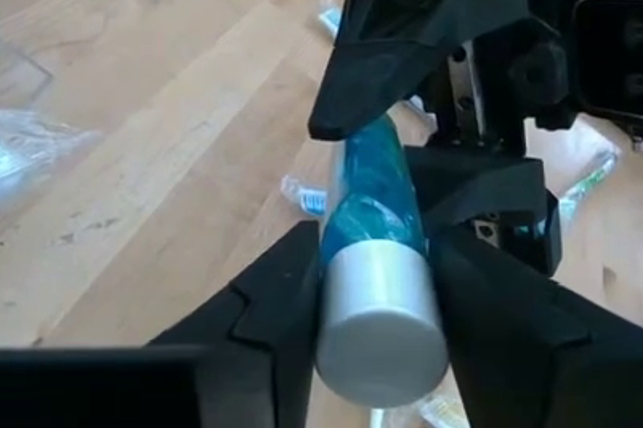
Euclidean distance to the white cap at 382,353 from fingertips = 3.2 centimetres
